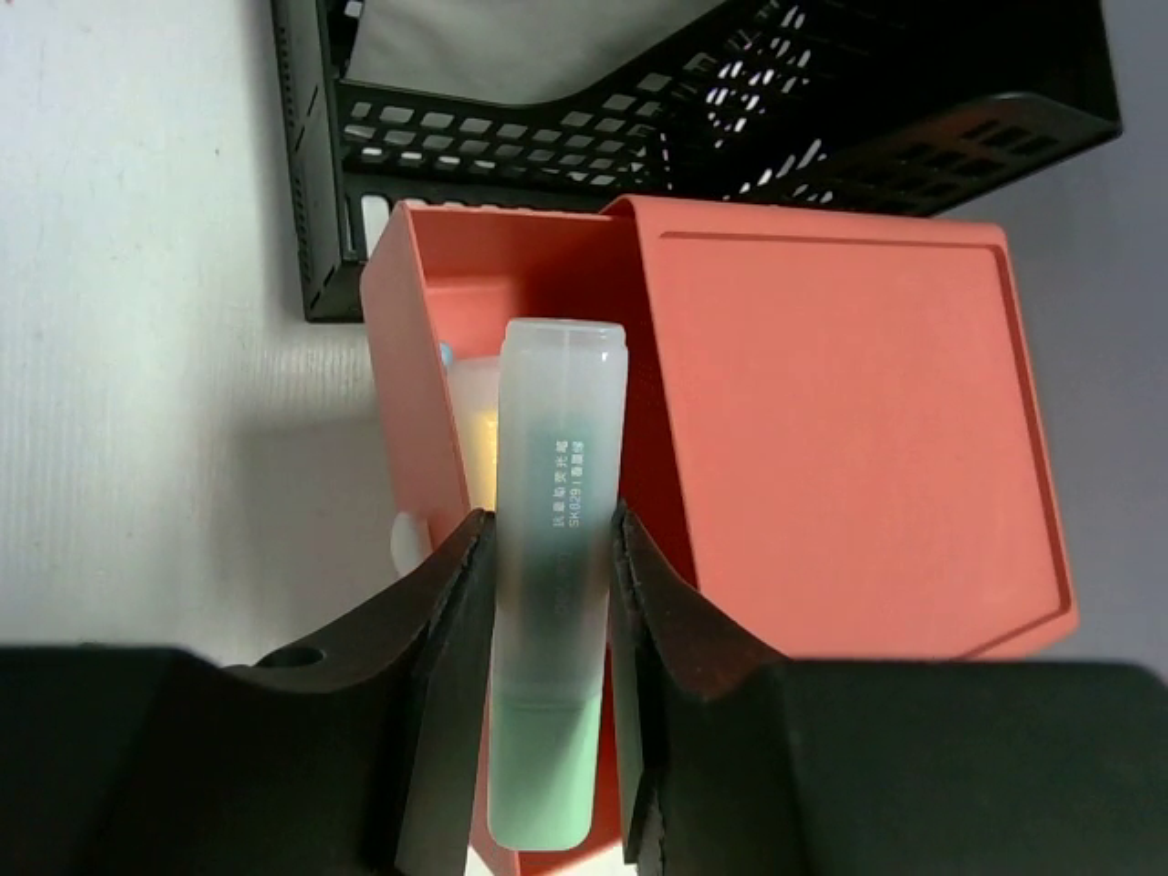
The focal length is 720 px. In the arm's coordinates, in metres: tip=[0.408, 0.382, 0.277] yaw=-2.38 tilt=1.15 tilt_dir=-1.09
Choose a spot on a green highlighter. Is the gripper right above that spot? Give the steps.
Green highlighter: at (557, 440)
Where the gripper would land: (554, 528)
Offset right in the image ≈ -0.010 m
Offset up in the image ≈ 0.014 m
Image right, in the arm's axes = (cos(yaw), sin(yaw)) = (cos(-2.38), sin(-2.38)) = (-0.724, -0.690)
Image up, in the arm's axes = (-sin(yaw), cos(yaw)) = (0.690, -0.724)
Move = offset right · image right + offset up · image up = -0.010 · (-0.724, -0.690) + 0.014 · (0.690, -0.724) = (0.017, -0.003) m
Goal = tip + move = (0.408, 0.382) + (0.017, -0.003) = (0.425, 0.379) m
Distance to move = √(0.017² + (-0.003)²) = 0.017 m
Lined up (within 0.02 m)? 0.017 < 0.02, so yes
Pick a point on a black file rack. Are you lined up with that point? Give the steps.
Black file rack: at (730, 93)
Where the gripper would land: (554, 528)
Offset right in the image ≈ 0.175 m
Offset up in the image ≈ 0.250 m
Image right, in the arm's axes = (cos(yaw), sin(yaw)) = (cos(-2.38), sin(-2.38)) = (-0.724, -0.690)
Image up, in the arm's axes = (-sin(yaw), cos(yaw)) = (0.690, -0.724)
Move = offset right · image right + offset up · image up = 0.175 · (-0.724, -0.690) + 0.250 · (0.690, -0.724) = (0.046, -0.302) m
Goal = tip + move = (0.408, 0.382) + (0.046, -0.302) = (0.454, 0.080) m
Distance to move = √(0.046² + (-0.302)²) = 0.305 m
Lined up (within 0.02 m)? 0.305 ≥ 0.02, so no
